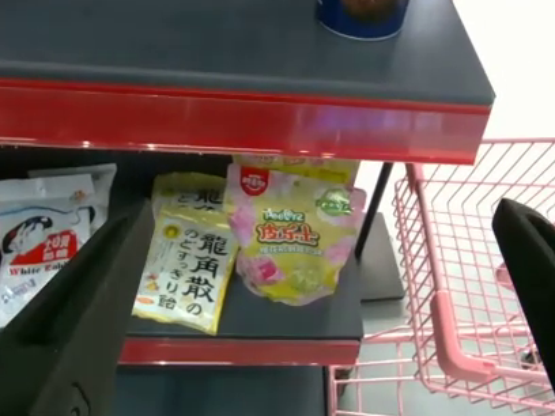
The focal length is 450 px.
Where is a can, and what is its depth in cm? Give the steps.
Pixel: (359, 10)
Edge pixels: (317, 12), (404, 12)
Span in pixels = 404 - 317 = 87 px
Physical span ~ 6.1 cm
Depth = focal length * physical span / span in pixels = 450 * 6.1 / 87 = 31.6 cm
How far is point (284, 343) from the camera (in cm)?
63.2
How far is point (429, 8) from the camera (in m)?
0.349
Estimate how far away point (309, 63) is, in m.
0.291
